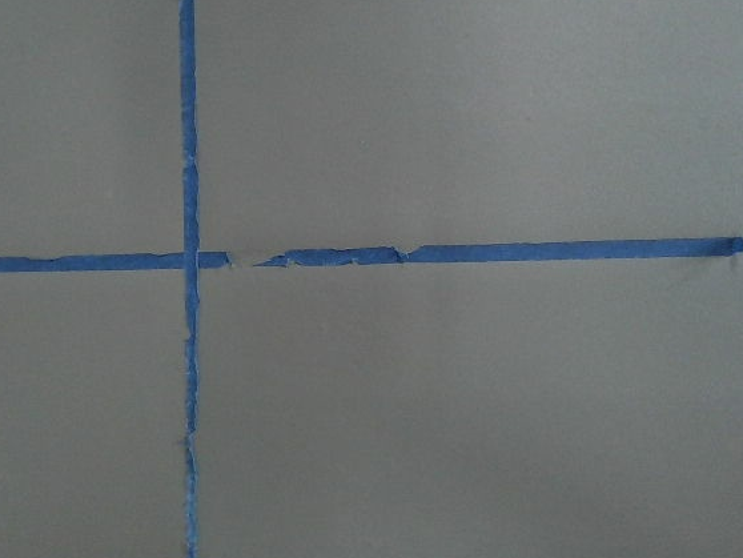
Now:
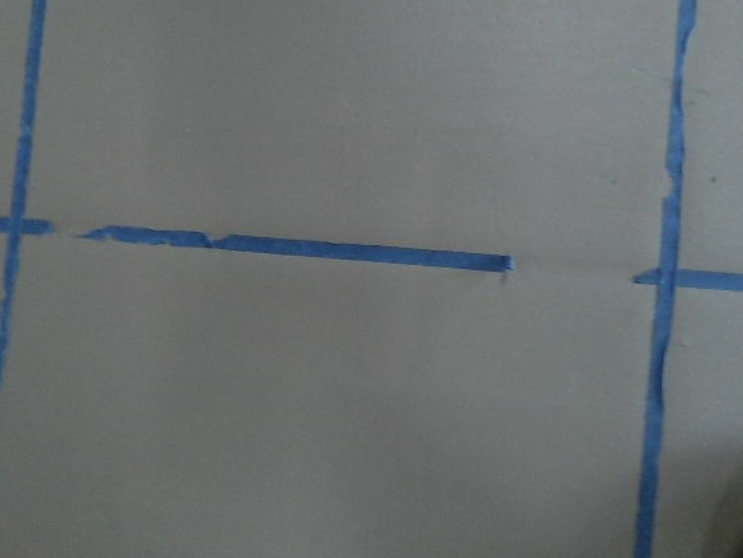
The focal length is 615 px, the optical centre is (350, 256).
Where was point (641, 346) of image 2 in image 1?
out of view
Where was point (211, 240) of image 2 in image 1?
[401, 254]
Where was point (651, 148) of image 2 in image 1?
out of view
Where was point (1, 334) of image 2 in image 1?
[190, 375]
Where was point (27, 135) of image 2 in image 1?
[191, 165]
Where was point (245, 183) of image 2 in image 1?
[432, 190]
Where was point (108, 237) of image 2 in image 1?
[291, 262]
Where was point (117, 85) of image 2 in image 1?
[282, 103]
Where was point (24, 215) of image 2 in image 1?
[199, 248]
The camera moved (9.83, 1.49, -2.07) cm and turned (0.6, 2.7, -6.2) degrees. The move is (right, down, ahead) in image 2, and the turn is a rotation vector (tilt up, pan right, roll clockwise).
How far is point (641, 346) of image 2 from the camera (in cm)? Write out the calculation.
Same point in image 1: out of view, so can't triangulate
Depth ≈ 34.8 cm
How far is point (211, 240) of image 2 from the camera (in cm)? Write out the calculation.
Same point in image 1: (401, 254)
Lens distortion: small
Without the rotation = (401, 254) rotated by (-0.6, -2.7, 6.2) degrees = (372, 264)
Shift in x = 372 - 211 = 161 px
Pixels from centre = 372 - 350 = 22 px
Depth = (focal length · move right - pixels from centre · move ahead) / shift = (615 · 9.83 - 22 · (-2.07)) / 161 = (6045.45 - (-45.54)) / 161 = 6090.99 / 161 = 37.8 cm
